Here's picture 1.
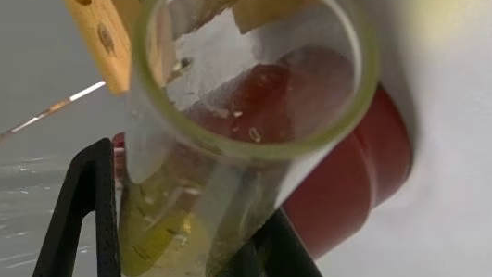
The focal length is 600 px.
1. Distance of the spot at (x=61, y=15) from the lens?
38.8 cm
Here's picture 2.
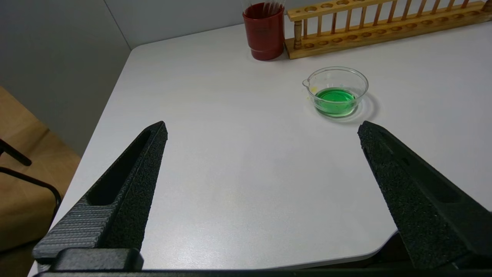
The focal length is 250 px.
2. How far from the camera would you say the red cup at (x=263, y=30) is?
45.8 cm
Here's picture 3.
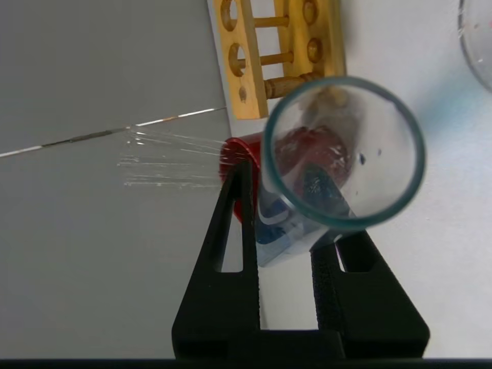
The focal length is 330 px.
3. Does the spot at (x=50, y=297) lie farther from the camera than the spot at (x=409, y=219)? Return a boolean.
true
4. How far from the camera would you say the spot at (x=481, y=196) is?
20.2 cm
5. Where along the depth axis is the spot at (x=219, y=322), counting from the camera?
7.1 cm
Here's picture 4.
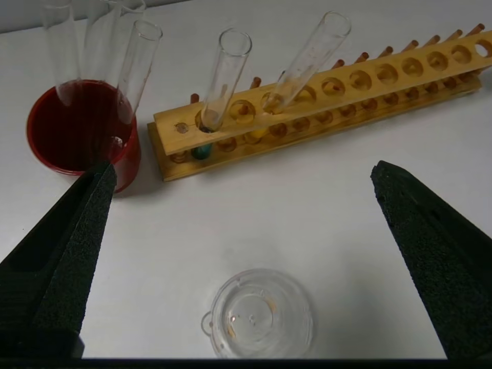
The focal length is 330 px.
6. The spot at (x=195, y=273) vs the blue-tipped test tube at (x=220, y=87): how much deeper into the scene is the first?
10.5 cm
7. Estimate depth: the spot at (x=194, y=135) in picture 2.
40.1 cm
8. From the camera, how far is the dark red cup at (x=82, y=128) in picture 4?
28.6 cm
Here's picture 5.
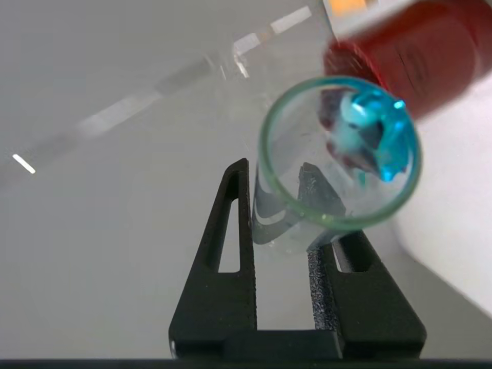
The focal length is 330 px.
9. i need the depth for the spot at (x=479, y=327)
44.6 cm
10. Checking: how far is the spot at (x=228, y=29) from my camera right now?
37.2 cm
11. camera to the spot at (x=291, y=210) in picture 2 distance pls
28.8 cm
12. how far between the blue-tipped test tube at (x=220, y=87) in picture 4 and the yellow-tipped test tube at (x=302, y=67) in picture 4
6.3 cm
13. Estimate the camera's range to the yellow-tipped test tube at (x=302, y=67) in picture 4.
23.5 cm
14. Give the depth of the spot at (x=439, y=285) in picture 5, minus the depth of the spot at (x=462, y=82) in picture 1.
30.2 cm
